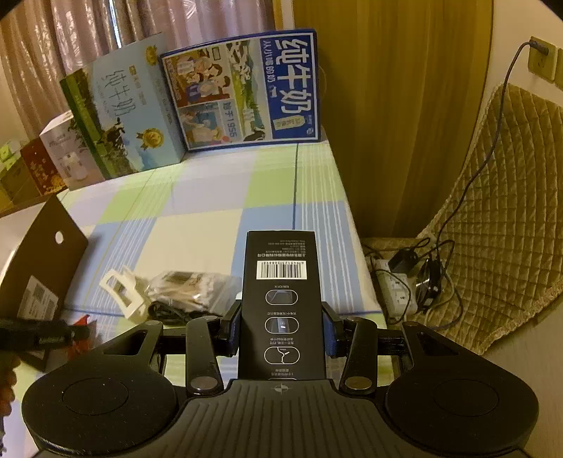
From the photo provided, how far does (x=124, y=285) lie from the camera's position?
283 mm

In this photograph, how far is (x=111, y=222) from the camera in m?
0.41

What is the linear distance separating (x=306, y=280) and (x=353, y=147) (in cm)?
58.0

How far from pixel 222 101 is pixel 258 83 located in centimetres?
7.9

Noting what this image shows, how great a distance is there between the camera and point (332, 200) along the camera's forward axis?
1.247 ft

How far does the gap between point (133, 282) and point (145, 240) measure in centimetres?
10.7

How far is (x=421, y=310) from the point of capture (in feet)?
1.86

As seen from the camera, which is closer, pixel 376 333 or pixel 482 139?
pixel 376 333

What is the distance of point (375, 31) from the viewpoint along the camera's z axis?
39.0cm

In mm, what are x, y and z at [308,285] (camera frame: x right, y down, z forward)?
(14, 20, 128)

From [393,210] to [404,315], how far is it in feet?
1.29

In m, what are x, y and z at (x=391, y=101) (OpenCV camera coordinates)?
(0.261, -0.336, 0.519)

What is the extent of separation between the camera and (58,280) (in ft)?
0.96

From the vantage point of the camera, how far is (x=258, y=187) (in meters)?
0.42

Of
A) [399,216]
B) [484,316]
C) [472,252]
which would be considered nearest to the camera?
[484,316]

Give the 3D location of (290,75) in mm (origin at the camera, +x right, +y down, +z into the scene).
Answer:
(17, -295, 393)

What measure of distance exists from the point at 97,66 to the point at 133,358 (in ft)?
1.70

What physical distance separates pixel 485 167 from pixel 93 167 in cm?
92.5

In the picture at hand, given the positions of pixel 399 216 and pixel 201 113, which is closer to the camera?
pixel 201 113

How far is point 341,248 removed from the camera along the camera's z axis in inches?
12.65

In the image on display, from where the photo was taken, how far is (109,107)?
1.241 ft

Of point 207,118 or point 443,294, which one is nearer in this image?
point 207,118

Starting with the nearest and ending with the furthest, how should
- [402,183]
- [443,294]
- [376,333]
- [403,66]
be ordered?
[376,333], [403,66], [443,294], [402,183]
